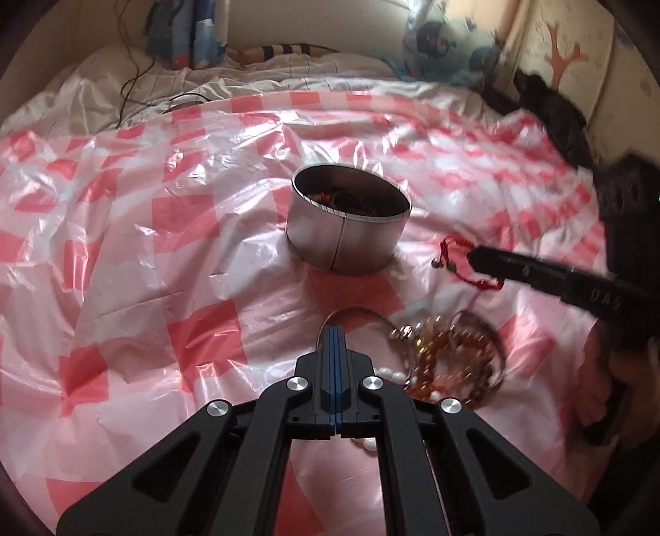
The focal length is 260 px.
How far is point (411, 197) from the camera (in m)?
0.267
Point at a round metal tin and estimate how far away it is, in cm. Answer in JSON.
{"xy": [349, 222], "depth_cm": 16.4}
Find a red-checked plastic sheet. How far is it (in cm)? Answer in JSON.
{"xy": [165, 247], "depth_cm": 16.3}
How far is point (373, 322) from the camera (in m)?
0.168
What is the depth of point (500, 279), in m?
0.139
